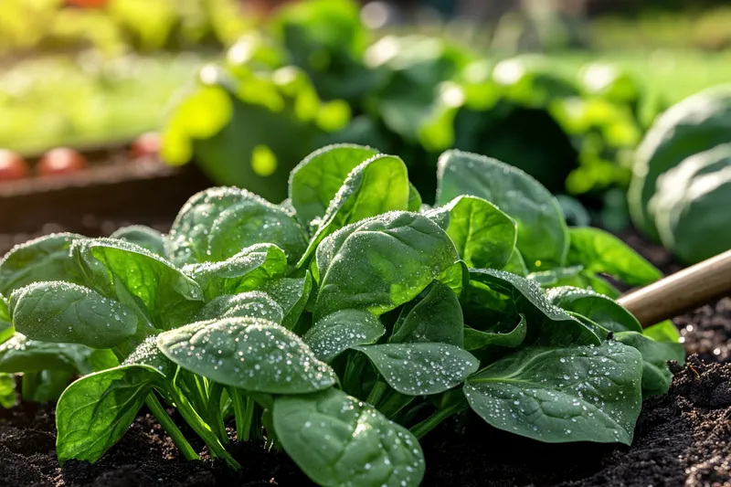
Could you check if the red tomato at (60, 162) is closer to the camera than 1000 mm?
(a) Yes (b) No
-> b
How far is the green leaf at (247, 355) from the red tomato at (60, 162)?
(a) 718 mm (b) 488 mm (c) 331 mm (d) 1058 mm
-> d
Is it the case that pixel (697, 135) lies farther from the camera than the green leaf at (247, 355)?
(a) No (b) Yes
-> b
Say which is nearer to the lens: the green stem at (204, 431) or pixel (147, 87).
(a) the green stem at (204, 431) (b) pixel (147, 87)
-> a
